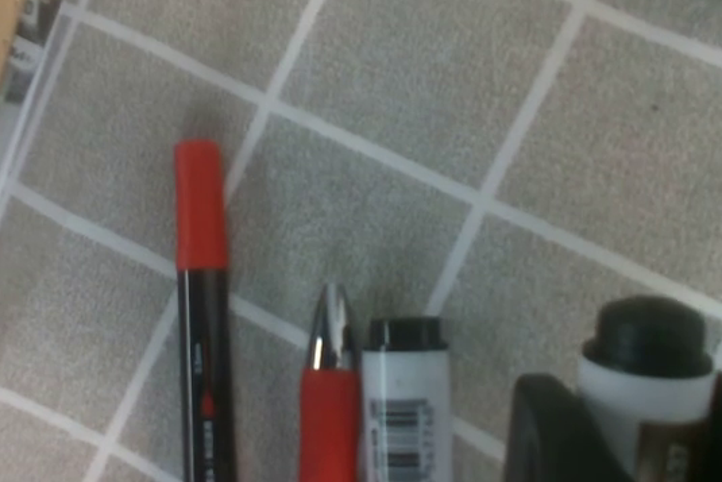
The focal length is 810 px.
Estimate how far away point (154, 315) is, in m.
0.173
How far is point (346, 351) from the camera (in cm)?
15.6
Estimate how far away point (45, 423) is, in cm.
17.9
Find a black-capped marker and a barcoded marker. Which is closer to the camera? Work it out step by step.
Black-capped marker: at (644, 361), depth ≈ 10.2 cm
Barcoded marker: at (408, 470), depth ≈ 14.2 cm
Comparison: 10.2 < 14.2
Answer: black-capped marker
